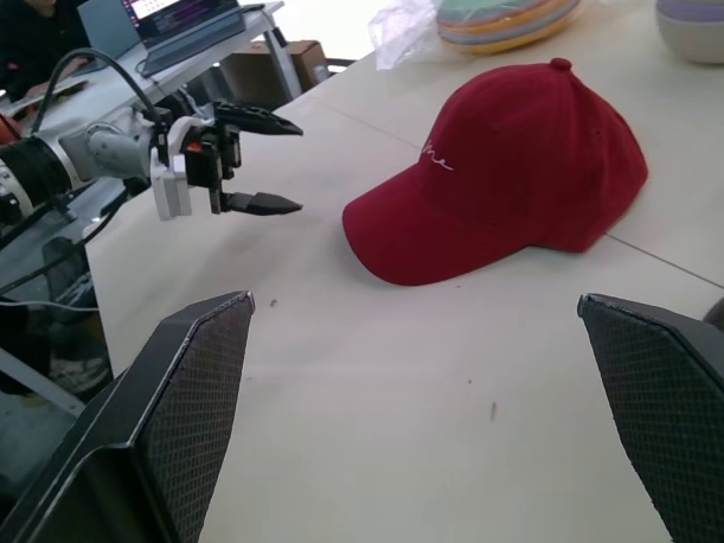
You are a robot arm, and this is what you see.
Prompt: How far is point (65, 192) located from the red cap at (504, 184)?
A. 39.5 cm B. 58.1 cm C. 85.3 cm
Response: A

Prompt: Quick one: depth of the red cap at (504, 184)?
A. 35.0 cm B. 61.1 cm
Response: A

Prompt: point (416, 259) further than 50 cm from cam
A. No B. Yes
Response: A

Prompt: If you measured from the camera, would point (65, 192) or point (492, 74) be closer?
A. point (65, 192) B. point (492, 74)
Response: B

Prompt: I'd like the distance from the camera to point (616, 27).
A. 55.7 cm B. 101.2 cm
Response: A

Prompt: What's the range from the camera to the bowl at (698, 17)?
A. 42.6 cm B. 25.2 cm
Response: A

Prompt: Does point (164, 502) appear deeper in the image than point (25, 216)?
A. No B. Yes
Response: A

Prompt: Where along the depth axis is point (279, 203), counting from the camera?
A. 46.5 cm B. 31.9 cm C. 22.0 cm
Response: A

